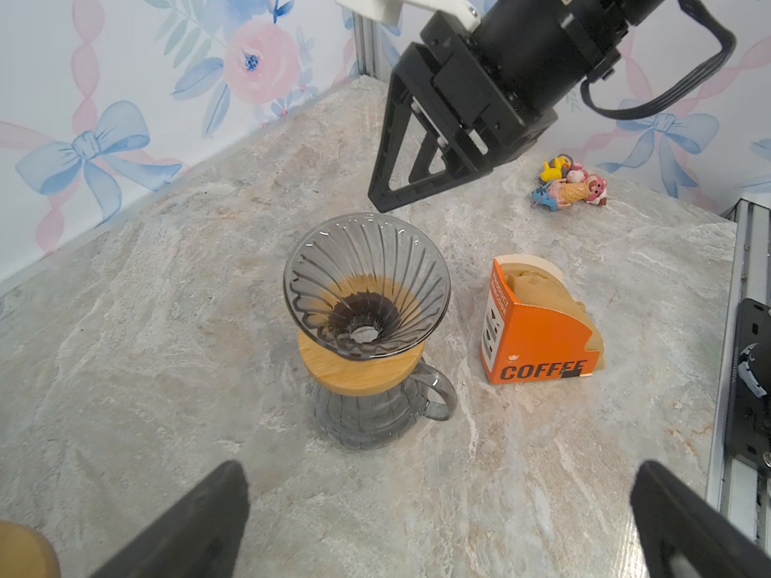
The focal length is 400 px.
Left or right of the claw is the orange COFFEE box seen at (x=537, y=342)?
=> Right
Determine if the end effector, advanced 400 millimeters along its pointing direction, would still be short of the orange COFFEE box seen at (x=537, y=342). Yes or no?
=> No
